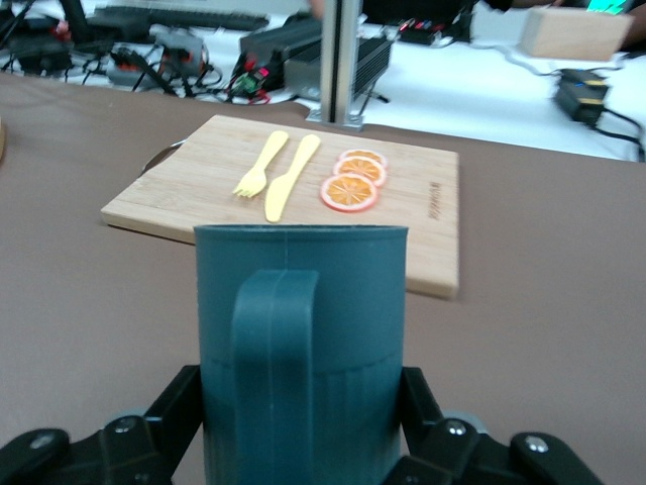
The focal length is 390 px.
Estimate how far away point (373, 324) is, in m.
0.118
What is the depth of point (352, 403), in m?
0.117
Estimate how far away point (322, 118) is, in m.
0.557
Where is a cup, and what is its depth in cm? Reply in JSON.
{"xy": [301, 302], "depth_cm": 9.6}
